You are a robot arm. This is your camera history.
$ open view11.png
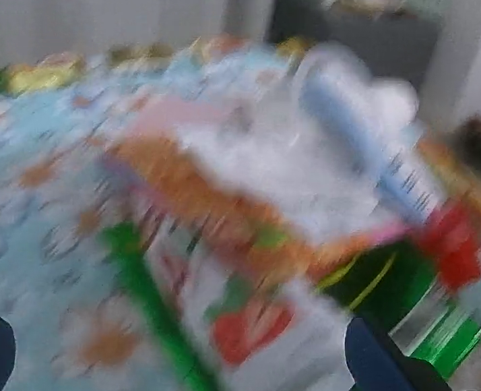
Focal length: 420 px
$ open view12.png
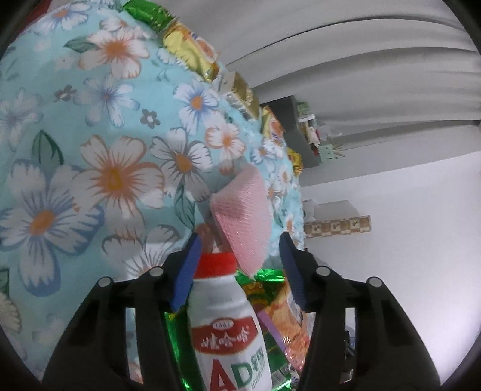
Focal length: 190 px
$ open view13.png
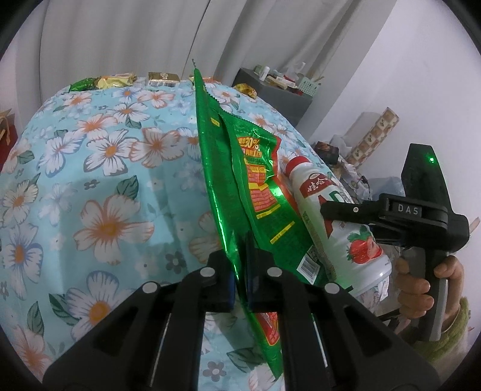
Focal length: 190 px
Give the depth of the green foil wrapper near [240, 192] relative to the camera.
14.1 centimeters
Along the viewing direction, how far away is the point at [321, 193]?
19.4 centimeters
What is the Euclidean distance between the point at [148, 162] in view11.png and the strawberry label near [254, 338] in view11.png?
11.5 centimeters
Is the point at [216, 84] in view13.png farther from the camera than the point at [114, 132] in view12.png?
Yes
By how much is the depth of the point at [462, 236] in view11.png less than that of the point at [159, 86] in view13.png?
8.6 centimeters
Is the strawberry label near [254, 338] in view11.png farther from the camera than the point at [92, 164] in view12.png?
Yes
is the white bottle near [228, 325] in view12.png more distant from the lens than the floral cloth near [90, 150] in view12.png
Yes
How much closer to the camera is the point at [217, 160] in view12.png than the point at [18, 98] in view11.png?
19.6 centimeters
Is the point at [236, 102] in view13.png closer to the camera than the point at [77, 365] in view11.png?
No
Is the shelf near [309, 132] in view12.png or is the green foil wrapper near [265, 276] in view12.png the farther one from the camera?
The shelf
